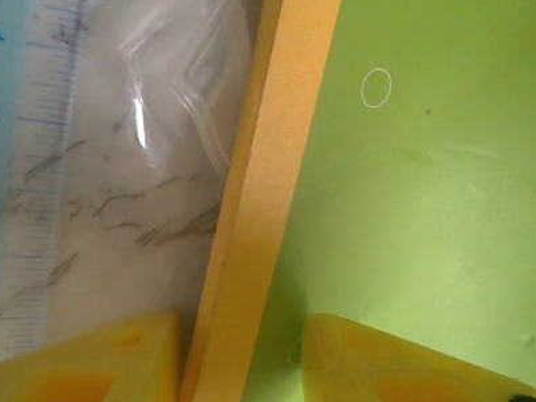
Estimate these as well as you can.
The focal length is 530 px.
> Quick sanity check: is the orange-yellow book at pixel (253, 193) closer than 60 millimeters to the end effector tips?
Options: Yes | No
Yes
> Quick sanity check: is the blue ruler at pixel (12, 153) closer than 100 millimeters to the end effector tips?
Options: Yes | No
Yes
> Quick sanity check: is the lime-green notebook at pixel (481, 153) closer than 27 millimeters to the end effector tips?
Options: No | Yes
No
